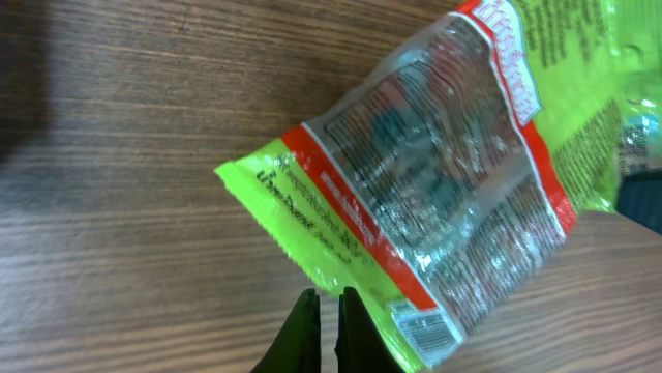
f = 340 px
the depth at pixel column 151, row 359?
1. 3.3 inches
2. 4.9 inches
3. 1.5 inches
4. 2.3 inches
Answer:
2
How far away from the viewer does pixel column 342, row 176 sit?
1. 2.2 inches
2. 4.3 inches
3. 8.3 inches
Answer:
2
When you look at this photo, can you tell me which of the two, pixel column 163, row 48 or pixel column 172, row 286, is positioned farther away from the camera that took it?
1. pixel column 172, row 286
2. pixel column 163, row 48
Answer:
1
